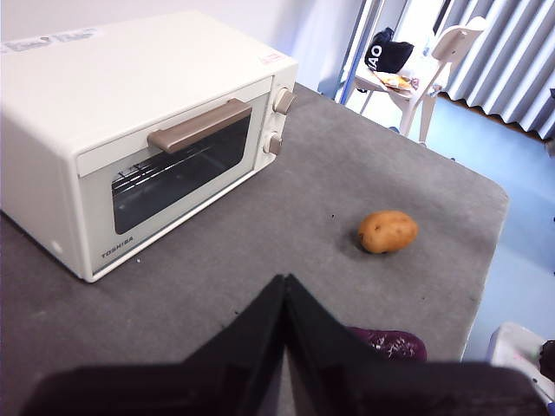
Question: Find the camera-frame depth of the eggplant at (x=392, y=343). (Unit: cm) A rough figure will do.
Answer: 44 centimetres

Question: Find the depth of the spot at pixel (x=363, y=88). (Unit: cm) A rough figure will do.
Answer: 205 centimetres

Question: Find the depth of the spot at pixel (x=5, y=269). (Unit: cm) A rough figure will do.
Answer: 46 centimetres

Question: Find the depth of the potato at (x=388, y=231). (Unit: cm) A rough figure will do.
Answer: 57 centimetres

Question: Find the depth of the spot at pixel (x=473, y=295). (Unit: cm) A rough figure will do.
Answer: 58 centimetres

